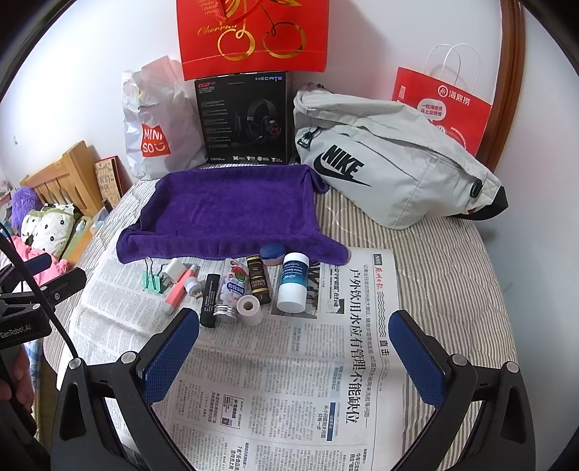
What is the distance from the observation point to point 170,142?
1.330 feet

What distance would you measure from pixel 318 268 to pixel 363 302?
8.2 cm

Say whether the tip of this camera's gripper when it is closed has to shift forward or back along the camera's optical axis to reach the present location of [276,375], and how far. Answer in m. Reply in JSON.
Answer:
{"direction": "forward", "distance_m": 0.087}

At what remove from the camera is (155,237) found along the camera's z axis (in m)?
0.31

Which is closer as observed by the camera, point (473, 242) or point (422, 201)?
point (422, 201)

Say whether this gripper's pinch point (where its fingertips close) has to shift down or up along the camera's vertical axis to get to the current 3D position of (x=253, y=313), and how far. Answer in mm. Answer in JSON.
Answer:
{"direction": "down", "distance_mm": 40}

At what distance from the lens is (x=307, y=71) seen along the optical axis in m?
0.33

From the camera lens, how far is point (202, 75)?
1.121 feet

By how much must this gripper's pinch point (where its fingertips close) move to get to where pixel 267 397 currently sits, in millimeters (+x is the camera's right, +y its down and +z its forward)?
(-30, 128, 73)

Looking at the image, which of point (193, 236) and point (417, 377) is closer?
point (417, 377)

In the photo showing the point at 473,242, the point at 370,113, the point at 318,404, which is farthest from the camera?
the point at 473,242

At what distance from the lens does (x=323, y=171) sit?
426 millimetres

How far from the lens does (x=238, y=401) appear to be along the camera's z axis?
19.7 cm

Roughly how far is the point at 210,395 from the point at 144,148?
1.705 ft

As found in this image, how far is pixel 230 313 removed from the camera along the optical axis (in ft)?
0.83

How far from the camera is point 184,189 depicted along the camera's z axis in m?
0.44

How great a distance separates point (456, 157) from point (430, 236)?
0.567ft

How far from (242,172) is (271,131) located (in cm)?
11.4

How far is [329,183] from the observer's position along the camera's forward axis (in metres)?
0.43

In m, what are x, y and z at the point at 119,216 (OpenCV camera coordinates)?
(-0.418, -0.073, 0.407)

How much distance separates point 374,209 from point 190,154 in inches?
17.53

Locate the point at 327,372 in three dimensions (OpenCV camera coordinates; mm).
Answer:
(36, 138, 215)

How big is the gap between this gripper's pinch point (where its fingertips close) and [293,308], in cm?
14.2

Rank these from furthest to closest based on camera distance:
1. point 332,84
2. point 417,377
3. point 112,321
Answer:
point 332,84, point 112,321, point 417,377

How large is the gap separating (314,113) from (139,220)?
38.8 cm

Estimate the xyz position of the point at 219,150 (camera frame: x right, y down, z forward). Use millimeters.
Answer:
(-186, -239, 494)

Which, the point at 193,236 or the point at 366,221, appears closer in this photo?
the point at 193,236
